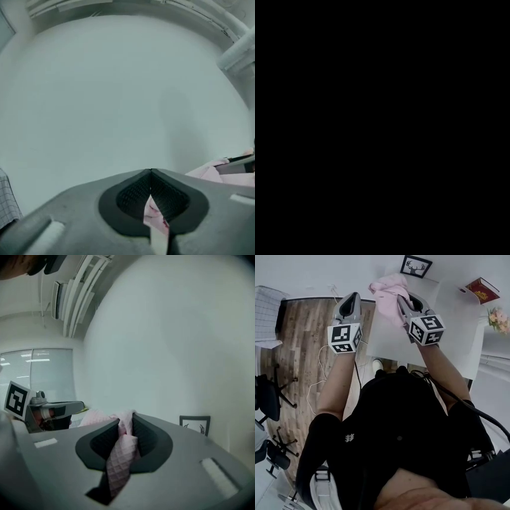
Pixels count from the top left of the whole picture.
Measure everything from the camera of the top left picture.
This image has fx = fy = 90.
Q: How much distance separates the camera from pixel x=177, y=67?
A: Looks like 20.9 in.
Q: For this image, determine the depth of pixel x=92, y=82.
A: Estimated at 21.0 in.
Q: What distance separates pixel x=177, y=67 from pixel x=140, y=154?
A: roughly 26.4 in
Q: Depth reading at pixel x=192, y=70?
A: Maybe 20.7 in.
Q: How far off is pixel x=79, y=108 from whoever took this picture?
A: Maybe 20.1 in.
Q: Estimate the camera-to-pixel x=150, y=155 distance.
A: I'd estimate 18.1 in.
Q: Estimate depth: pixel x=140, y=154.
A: That's 18.2 in.
